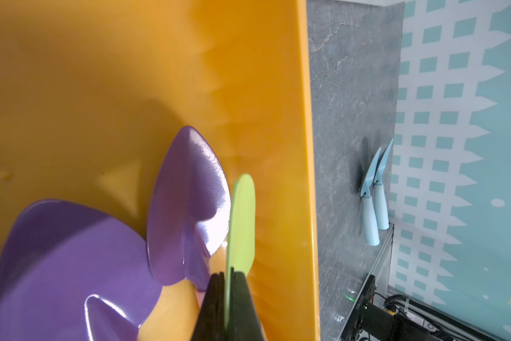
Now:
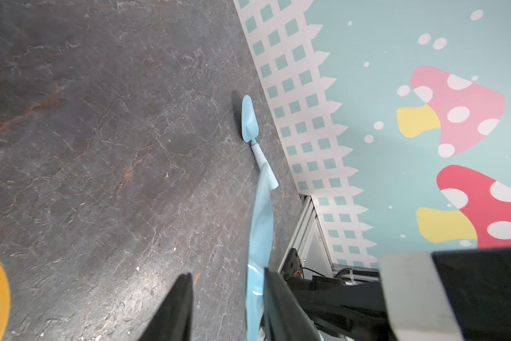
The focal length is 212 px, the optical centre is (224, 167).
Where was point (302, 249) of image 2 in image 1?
[376, 275]
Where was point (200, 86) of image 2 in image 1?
[361, 132]
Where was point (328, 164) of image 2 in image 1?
[431, 207]
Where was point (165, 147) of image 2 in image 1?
[332, 198]
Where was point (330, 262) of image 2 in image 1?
[388, 284]
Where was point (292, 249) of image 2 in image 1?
[371, 276]
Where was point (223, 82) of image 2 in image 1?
[375, 123]
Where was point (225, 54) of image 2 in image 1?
[383, 89]
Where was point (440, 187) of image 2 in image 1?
out of view
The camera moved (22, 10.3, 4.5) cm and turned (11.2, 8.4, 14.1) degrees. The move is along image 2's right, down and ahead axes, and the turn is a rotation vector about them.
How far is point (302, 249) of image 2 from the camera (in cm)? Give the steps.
In image 1: (376, 275)
Lens distortion: small, but non-square pixels can throw off triangulation
Depth ≈ 59.3 cm
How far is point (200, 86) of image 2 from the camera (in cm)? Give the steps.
In image 1: (361, 132)
Lens distortion: small
Without the rotation = (361, 132) rotated by (-11.2, -8.4, -14.1) degrees = (312, 149)
Shift in x = 312 - 200 = 112 px
Pixels from centre = 312 - 224 = 88 px
Depth = (focal length · move right - pixels from centre · move ahead) / shift = (212 · 22 - 88 · 4.5) / 112 = (4664 - 396) / 112 = 4268 / 112 = 38.1 cm
